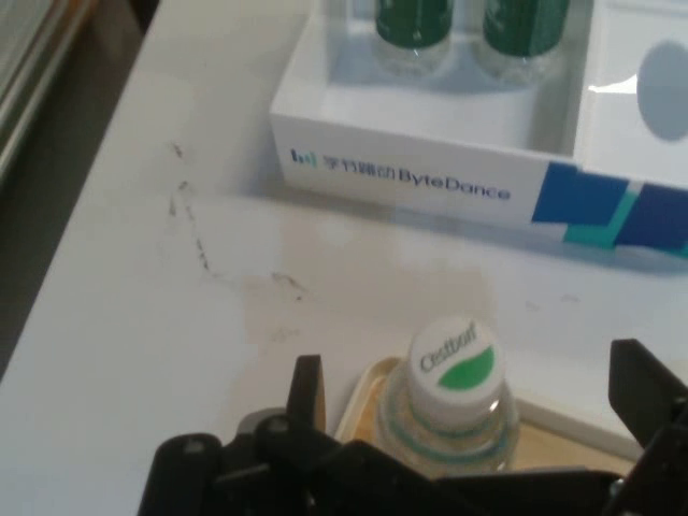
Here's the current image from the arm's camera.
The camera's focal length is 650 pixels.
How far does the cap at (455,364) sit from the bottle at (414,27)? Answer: The bottle at (414,27) and the cap at (455,364) sit about 35.0 cm from each other.
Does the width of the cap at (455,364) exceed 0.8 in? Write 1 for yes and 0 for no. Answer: 1
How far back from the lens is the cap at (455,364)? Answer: From where the picture was taken, the cap at (455,364) is about 21.1 cm away.
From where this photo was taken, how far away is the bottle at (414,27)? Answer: In this image, the depth of the bottle at (414,27) is roughly 49.2 cm.
